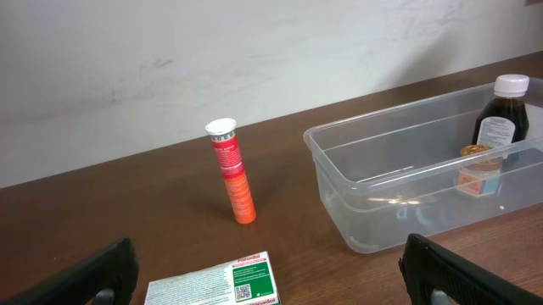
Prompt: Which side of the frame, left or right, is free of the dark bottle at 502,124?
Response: left

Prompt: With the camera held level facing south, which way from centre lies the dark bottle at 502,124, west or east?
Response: west

